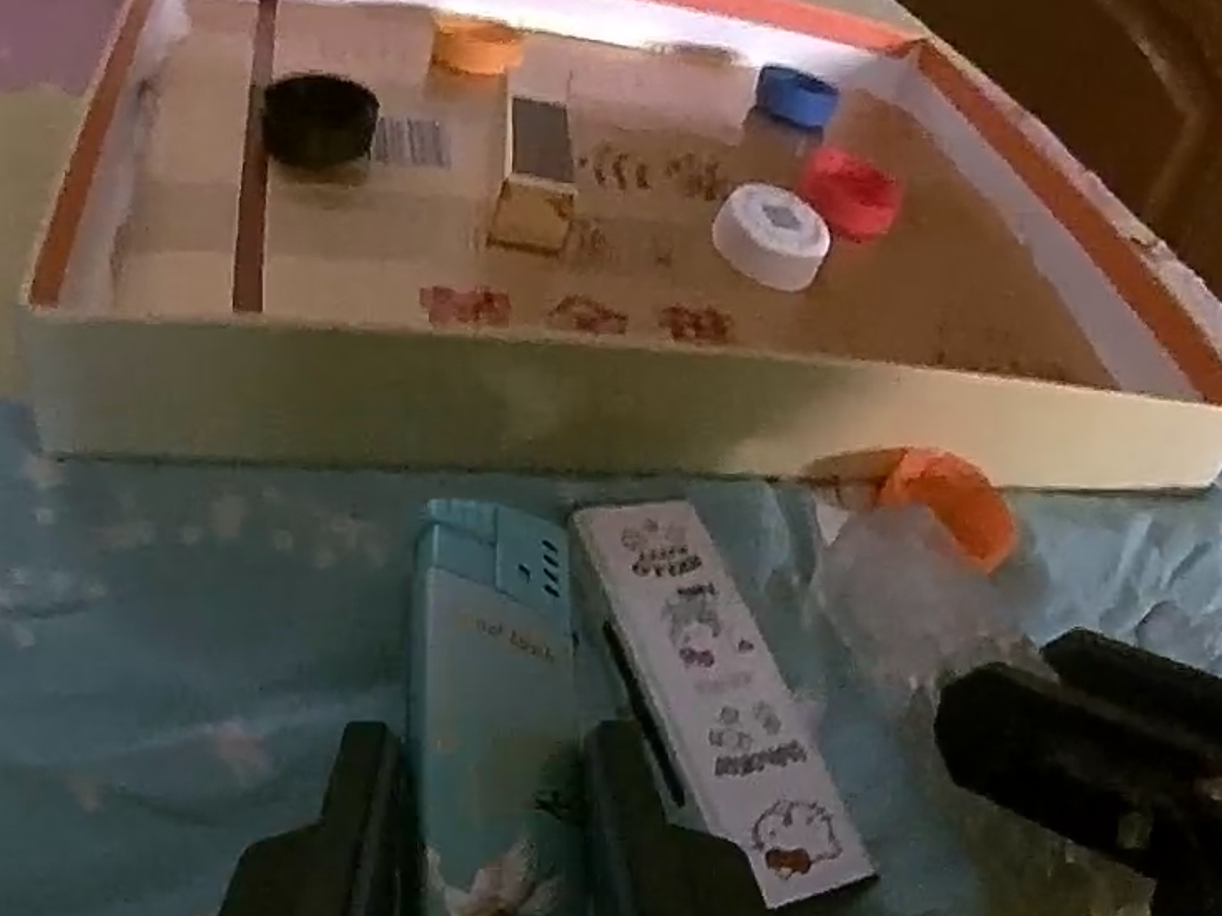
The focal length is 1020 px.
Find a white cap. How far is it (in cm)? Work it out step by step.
Location: (772, 235)
Endpoints: (725, 201), (818, 273)
Size in the image = √((818 − 725)² + (273 − 201)²) = 118 px
Physical size ≈ 3.0 cm
Distance from the camera = focal length × physical size ÷ size in the image = 1020 × 3.0 ÷ 118 = 25.9 cm
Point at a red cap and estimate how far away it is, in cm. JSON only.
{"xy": [852, 193], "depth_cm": 27.7}
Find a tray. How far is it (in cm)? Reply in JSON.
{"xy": [511, 409], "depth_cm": 17.9}
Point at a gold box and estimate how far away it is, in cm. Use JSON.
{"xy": [536, 201], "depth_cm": 23.1}
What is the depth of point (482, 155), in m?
0.265
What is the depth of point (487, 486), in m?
0.187
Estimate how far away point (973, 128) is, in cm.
34.2
